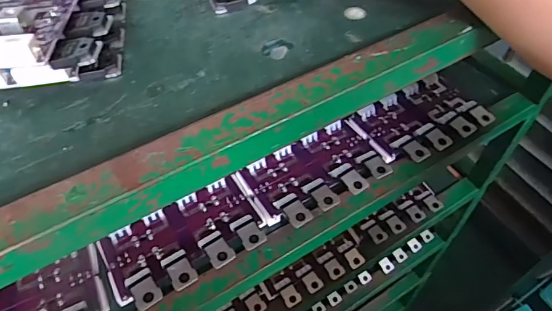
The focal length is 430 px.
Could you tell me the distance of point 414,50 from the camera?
21.0 centimetres

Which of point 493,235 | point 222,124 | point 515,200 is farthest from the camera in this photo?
point 493,235

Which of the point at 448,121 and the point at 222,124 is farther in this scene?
the point at 448,121

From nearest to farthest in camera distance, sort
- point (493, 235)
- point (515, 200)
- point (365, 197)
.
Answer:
point (365, 197) < point (515, 200) < point (493, 235)

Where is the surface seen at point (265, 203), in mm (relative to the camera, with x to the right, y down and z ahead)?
(-8, 34, 314)

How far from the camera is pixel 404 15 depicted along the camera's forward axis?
239 mm

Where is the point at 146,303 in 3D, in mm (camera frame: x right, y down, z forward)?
(-78, 88, 263)

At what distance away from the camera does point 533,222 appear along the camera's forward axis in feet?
4.433

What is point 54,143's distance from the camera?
7.50 inches

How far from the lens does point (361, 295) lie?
561mm

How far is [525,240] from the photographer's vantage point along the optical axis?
139.0cm

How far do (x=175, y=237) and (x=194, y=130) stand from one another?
0.459 feet

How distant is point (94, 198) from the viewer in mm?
164

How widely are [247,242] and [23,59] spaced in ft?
0.553

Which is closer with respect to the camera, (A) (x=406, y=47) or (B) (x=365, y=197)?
(A) (x=406, y=47)

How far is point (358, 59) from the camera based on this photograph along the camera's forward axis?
8.16 inches

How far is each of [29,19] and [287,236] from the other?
203 millimetres

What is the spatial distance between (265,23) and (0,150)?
14.5 cm

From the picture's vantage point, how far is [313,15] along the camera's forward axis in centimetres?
24.4

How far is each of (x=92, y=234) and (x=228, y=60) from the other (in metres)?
0.106

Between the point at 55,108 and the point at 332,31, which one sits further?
the point at 332,31

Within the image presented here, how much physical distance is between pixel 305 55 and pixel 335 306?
0.411 meters

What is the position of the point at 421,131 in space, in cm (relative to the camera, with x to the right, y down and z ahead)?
(11.7, -1.9, 34.3)
